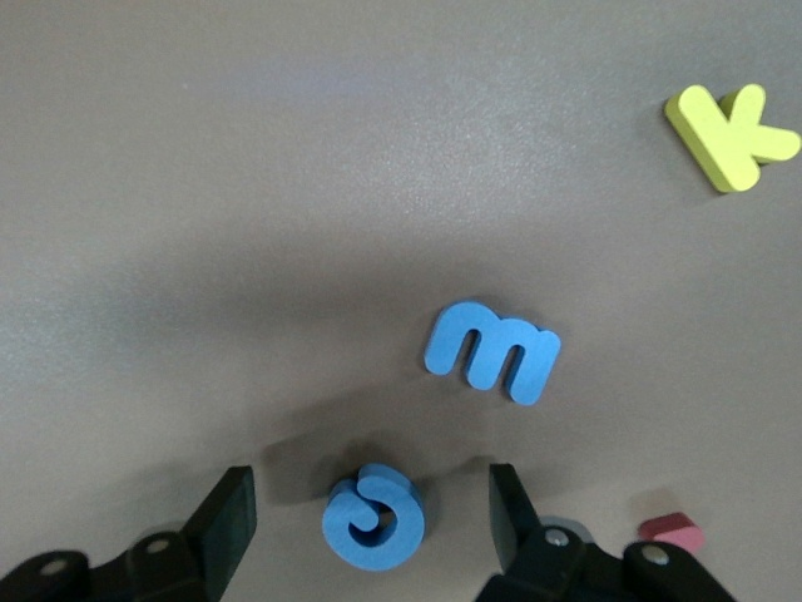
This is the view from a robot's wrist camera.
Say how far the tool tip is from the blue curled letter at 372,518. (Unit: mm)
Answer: 15 mm
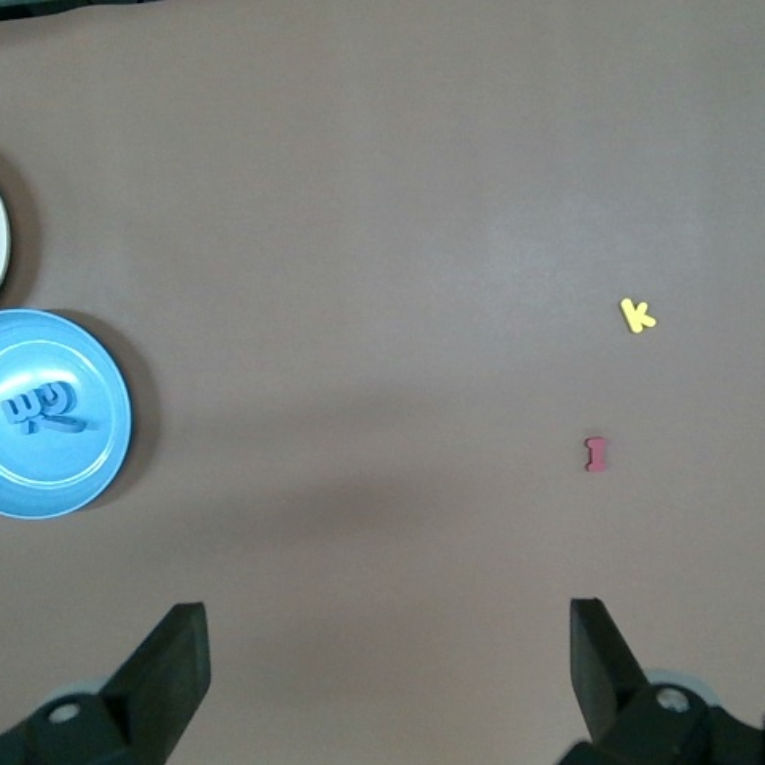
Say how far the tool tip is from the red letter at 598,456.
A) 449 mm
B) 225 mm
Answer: A
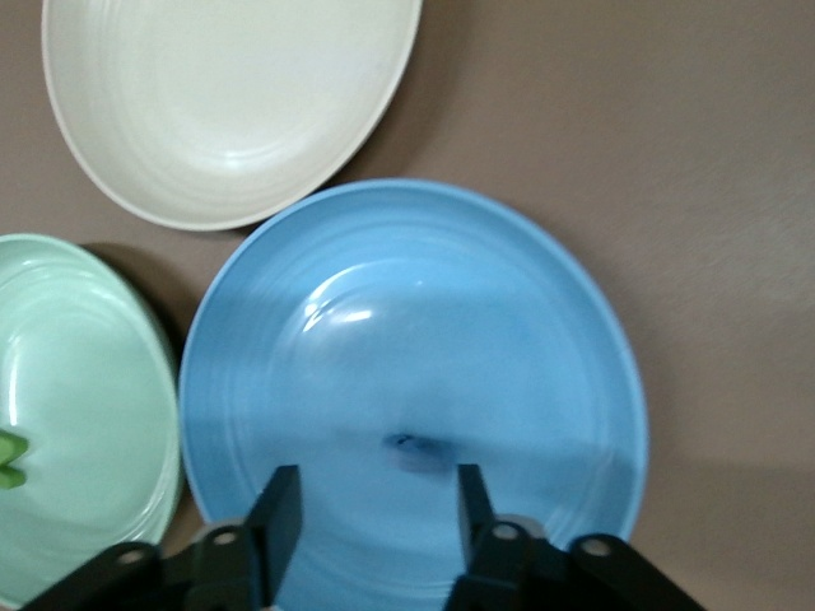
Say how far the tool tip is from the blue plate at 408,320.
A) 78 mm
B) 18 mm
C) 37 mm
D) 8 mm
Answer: A
